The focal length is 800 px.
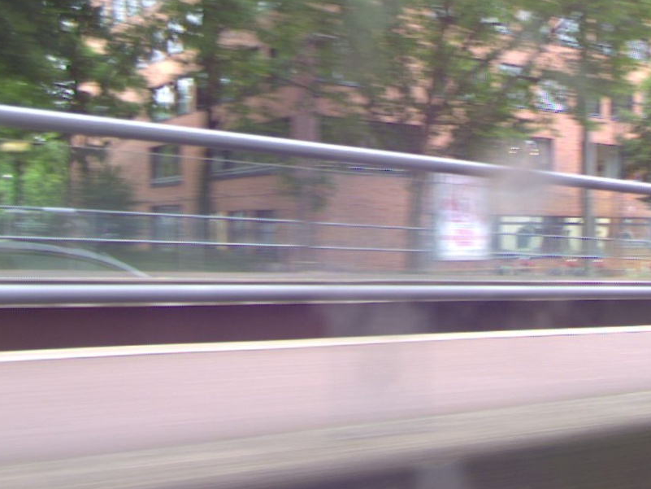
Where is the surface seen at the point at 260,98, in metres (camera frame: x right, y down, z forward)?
(-2.27, -5.00, 28.82)

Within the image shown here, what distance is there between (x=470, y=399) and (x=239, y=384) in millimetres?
1079

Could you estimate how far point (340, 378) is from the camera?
386 cm

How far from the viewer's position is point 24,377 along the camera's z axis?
3781 mm

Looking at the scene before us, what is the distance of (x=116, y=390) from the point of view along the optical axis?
356 centimetres

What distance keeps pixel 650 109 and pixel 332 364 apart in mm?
30507

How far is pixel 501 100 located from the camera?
89.4 feet

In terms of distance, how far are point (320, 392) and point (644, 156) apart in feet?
114

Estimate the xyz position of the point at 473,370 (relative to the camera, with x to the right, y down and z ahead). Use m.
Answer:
(0.81, 0.66, 4.32)

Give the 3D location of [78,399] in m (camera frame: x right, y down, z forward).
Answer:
(-1.03, 0.62, 3.38)

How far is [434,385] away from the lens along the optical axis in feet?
12.8

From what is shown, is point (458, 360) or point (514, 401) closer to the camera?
point (514, 401)

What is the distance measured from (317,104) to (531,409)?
98.7ft

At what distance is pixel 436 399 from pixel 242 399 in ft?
2.82

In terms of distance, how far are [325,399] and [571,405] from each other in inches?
43.8

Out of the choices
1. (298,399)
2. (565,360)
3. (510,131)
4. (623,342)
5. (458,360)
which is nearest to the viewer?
(298,399)

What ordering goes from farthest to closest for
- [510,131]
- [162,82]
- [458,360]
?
[510,131] → [162,82] → [458,360]

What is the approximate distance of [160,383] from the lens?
3748 mm

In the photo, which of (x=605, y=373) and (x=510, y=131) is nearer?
(x=605, y=373)

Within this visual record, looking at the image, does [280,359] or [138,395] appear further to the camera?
[280,359]

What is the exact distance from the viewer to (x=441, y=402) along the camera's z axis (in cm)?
350

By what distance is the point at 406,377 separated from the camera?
164 inches

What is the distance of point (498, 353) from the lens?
5040 mm
